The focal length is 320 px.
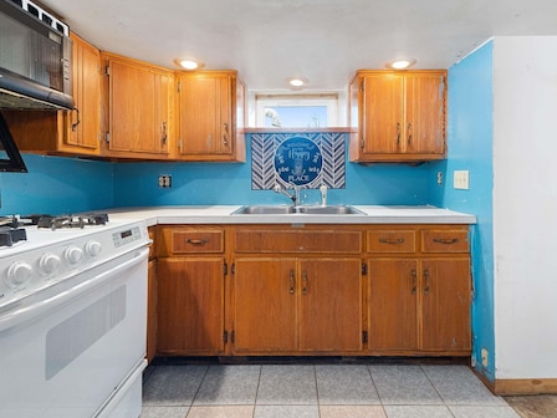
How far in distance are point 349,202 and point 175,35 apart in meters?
1.77

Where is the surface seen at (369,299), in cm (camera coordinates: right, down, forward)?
(59, 56, 201)

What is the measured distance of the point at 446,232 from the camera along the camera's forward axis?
1.95 m

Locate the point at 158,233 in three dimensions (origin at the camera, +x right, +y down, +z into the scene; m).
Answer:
(-0.75, 0.14, 2.07)

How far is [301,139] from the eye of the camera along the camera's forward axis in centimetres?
268

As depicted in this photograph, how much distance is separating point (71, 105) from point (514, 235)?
95.3 inches

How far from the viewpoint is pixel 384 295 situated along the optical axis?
2002 millimetres

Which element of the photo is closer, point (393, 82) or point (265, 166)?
point (393, 82)

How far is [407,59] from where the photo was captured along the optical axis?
199 cm

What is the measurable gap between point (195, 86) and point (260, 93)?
0.67 metres

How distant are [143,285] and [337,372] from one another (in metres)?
1.25

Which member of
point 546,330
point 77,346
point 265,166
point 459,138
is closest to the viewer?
point 77,346

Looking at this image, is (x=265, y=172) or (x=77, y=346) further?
(x=265, y=172)

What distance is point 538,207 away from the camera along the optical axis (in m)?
1.69

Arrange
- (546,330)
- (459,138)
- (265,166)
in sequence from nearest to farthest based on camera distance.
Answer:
(546,330)
(459,138)
(265,166)

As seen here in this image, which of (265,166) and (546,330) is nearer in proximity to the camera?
(546,330)

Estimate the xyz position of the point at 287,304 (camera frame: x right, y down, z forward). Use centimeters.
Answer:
(7, 59, 205)

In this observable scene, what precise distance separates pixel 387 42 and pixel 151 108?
1.63 m

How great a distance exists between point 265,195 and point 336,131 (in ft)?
2.67

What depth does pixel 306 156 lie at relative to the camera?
268 centimetres

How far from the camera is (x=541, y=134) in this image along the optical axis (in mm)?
1655

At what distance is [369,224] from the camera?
198cm

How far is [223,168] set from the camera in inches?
107
